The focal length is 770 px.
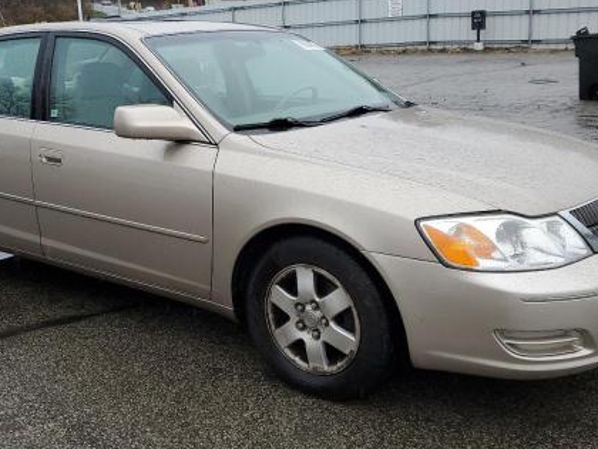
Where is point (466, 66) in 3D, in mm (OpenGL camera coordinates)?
(4329, 4103, -20287)

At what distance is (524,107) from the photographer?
12.3m

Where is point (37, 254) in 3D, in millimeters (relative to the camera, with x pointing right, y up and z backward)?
(-1512, -173, -4386)

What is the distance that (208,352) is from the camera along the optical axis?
383cm

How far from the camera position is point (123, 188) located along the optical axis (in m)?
3.73

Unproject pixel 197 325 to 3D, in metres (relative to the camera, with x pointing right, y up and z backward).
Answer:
(-0.56, -0.55, -4.18)

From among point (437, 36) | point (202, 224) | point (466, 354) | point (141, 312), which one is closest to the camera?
point (466, 354)

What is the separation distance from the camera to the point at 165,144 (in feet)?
11.8

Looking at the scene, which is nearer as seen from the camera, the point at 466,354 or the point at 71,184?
the point at 466,354

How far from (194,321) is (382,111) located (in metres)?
1.52

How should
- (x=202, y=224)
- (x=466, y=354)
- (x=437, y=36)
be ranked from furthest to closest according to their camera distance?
1. (x=437, y=36)
2. (x=202, y=224)
3. (x=466, y=354)

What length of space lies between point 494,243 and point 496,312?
0.82 ft

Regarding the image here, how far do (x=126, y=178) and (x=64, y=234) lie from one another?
25.6 inches

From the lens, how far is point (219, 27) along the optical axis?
4.41 meters

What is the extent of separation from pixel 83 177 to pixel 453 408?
2124 millimetres

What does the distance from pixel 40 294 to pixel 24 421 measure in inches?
66.1

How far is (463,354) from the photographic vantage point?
2.90 metres

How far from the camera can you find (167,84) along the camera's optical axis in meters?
3.69

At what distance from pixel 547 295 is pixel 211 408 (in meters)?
1.45

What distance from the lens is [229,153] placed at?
3.40 meters

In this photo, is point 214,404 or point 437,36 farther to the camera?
point 437,36

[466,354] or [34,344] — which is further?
[34,344]

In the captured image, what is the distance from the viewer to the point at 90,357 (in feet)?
12.5
